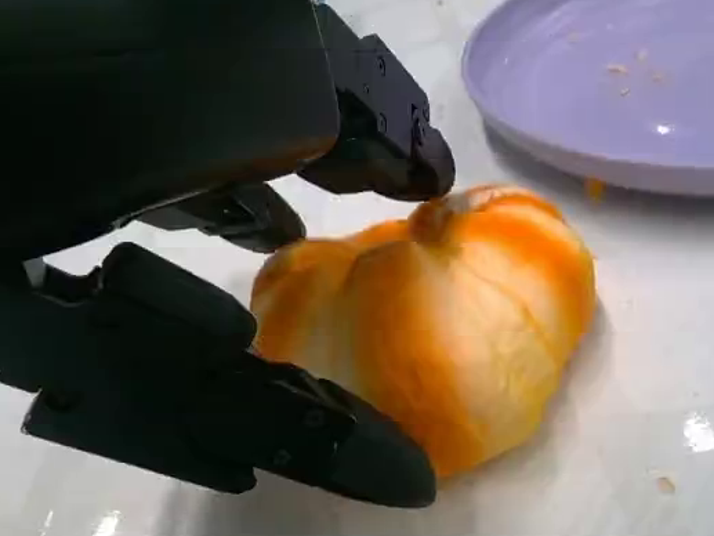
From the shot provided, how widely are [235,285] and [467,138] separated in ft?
0.420

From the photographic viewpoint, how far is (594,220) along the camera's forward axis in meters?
0.200

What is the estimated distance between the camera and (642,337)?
0.524 feet

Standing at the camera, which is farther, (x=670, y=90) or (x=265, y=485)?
(x=670, y=90)

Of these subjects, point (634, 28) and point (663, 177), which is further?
point (634, 28)

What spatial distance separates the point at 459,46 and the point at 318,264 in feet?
0.797

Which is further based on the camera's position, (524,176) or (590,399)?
(524,176)

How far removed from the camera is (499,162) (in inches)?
9.52

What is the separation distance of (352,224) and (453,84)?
0.117 metres

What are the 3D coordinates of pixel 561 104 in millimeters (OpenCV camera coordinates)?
(90, -72, 244)

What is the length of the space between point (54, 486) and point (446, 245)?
0.507ft

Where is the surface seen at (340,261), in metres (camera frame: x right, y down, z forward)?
(-0.004, -0.002, 0.147)

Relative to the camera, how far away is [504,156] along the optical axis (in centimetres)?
24.3

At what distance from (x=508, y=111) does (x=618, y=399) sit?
0.141 m

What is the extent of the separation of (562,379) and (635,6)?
0.706 ft

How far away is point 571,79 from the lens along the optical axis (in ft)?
0.834

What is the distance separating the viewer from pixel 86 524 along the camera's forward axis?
0.165 m

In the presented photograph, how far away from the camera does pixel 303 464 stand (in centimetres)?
9.4

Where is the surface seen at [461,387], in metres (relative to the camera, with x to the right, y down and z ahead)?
(0.024, 0.027, 0.123)

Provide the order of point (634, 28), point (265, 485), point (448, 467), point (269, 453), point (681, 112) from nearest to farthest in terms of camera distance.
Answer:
point (269, 453) → point (448, 467) → point (265, 485) → point (681, 112) → point (634, 28)

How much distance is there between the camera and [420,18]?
0.387 metres

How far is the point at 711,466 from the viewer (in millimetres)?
129

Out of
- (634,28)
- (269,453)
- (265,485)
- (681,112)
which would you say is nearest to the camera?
(269,453)
